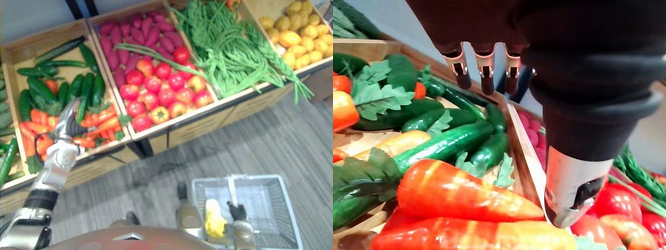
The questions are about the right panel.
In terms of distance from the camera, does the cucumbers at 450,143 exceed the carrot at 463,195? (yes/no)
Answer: yes
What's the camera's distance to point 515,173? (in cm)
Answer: about 23.2cm
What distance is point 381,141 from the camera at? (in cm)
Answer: about 21.3cm
